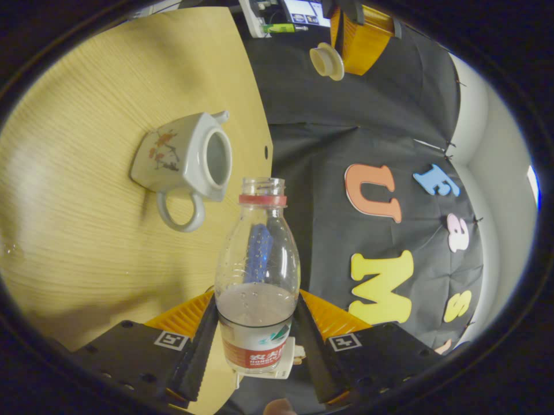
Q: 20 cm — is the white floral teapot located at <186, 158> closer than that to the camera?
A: yes
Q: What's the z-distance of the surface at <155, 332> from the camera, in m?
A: 0.054 m
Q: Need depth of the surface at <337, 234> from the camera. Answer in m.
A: 0.713 m
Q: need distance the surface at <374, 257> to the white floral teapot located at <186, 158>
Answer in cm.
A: 74.9 cm
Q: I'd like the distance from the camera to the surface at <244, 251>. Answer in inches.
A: 4.1 in
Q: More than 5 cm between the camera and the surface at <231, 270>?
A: yes
